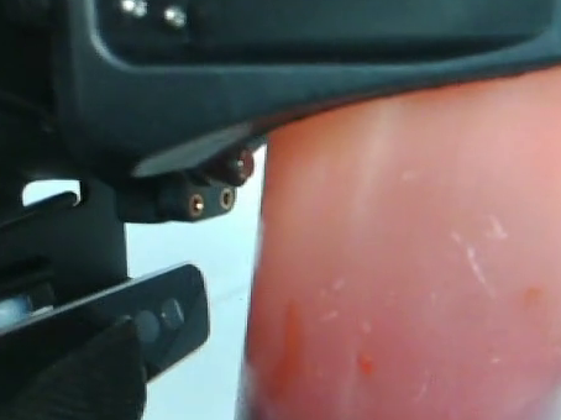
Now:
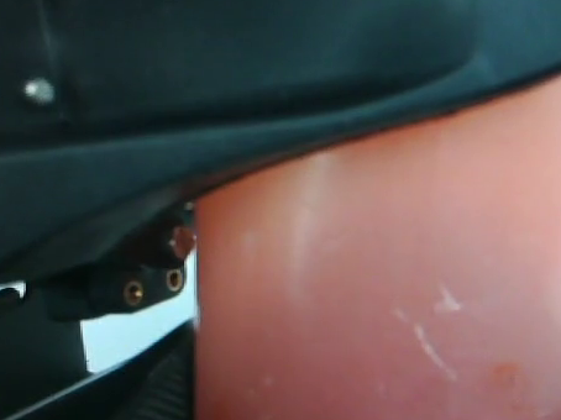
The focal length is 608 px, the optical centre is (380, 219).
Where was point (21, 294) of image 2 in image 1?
[78, 199]
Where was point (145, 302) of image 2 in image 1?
[203, 214]
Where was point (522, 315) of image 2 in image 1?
[549, 255]
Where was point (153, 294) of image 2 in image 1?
[210, 209]
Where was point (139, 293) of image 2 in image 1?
[200, 205]
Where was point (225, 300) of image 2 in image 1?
[298, 213]
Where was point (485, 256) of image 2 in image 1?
[527, 200]
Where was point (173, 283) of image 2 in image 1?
[225, 202]
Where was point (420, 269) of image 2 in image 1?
[472, 205]
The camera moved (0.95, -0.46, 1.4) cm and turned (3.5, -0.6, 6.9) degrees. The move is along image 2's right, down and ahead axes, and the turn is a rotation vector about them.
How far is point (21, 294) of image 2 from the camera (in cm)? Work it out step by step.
Match in image 1: (78, 199)
Lens distortion: small
Corrected for the turn = (78, 199) rotated by (-3.5, 0.6, -6.9) degrees = (87, 272)
Shift in x = 87 − 21 = 66 px
Pixels from centre = 87 − 380 = -293 px
Depth = (focal length × move right − pixels from centre × move ahead) / shift = (608 × 0.95 − (-293) × 1.4) / 66 = (577.6 − (-410.2)) / 66 = 987.8 / 66 = 15.0 cm
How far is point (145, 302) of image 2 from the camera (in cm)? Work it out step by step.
Match in image 1: (203, 214)
Lens distortion: small
Corrected for the turn = (203, 214) rotated by (-3.5, 0.6, -6.9) degrees = (212, 272)
Shift in x = 212 − 145 = 67 px
Pixels from centre = 212 − 380 = -168 px
Depth = (focal length × move right − pixels from centre × move ahead) / shift = (608 × 0.95 − (-168) × 1.4) / 67 = (577.6 − (-235.2)) / 67 = 812.8 / 67 = 12.1 cm
